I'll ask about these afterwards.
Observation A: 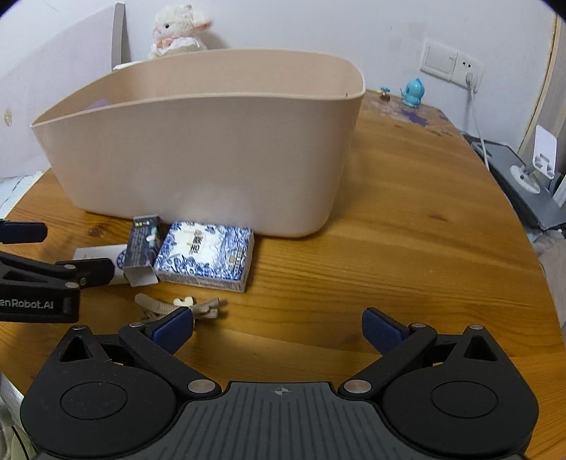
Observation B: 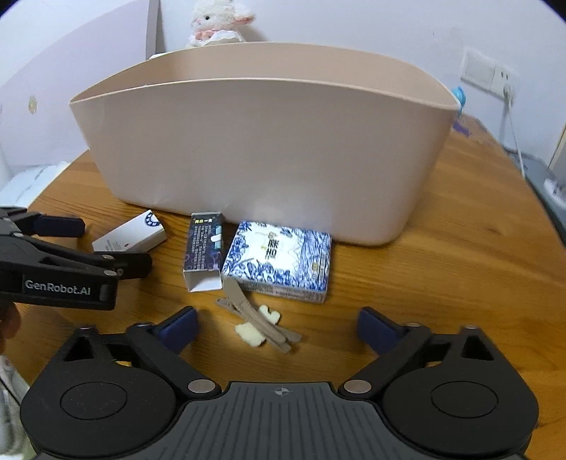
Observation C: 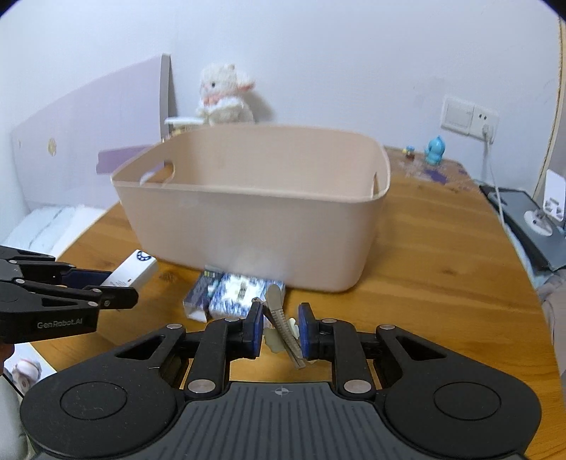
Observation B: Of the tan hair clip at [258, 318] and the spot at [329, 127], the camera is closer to the spot at [329, 127].
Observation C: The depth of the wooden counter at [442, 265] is 12 inches.
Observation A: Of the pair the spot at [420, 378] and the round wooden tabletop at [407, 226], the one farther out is the round wooden tabletop at [407, 226].
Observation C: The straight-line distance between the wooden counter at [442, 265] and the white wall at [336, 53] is 22 inches.
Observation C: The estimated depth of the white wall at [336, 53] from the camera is 21 inches.
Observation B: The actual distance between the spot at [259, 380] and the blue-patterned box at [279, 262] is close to 3 inches.
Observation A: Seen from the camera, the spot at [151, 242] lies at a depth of 7 inches.
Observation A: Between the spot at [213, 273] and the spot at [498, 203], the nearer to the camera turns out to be the spot at [213, 273].
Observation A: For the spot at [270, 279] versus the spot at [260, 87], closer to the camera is the spot at [270, 279].
